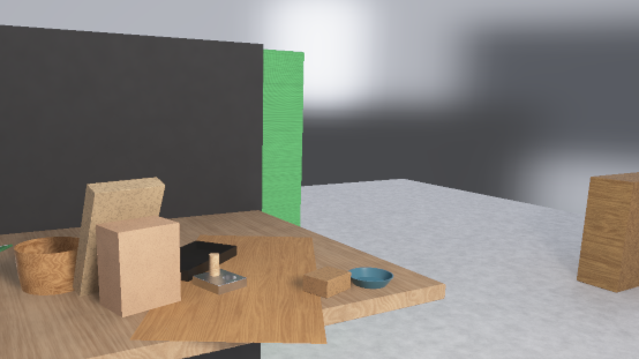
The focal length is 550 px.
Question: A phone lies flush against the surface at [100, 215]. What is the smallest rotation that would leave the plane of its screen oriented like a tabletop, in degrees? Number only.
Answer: 68

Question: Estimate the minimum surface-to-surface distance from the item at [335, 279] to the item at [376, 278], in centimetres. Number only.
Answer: 0.9

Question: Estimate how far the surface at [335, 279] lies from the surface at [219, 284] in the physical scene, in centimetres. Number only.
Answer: 19.1

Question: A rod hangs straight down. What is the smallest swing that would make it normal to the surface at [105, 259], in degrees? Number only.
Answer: 90

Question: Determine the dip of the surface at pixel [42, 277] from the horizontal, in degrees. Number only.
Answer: 84

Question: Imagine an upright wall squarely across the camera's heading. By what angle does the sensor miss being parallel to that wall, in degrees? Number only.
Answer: 8

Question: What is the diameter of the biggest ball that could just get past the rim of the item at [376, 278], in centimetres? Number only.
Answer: 7.8

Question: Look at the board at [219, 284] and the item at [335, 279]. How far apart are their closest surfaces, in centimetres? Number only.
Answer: 9.8

